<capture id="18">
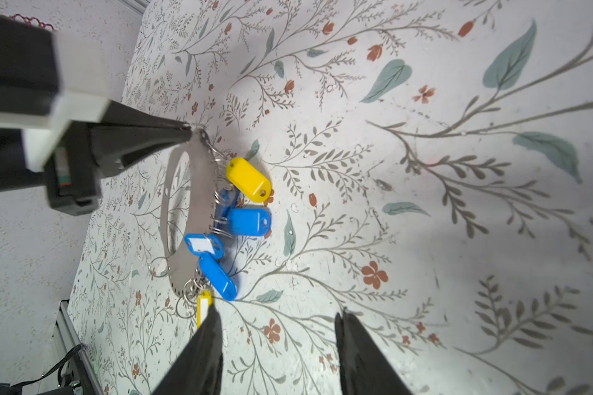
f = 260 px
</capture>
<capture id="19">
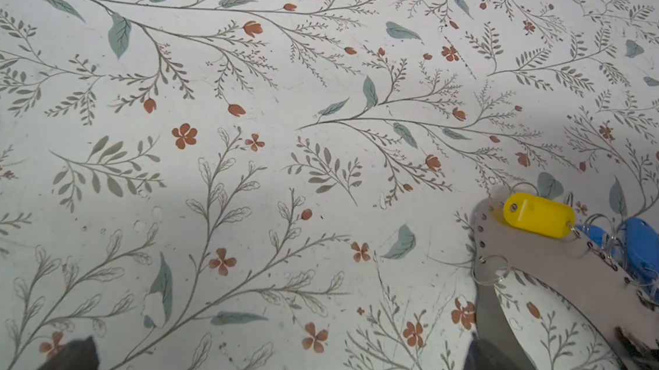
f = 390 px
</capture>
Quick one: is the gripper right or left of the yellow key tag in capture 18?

right

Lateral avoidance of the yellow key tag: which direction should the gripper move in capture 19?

left

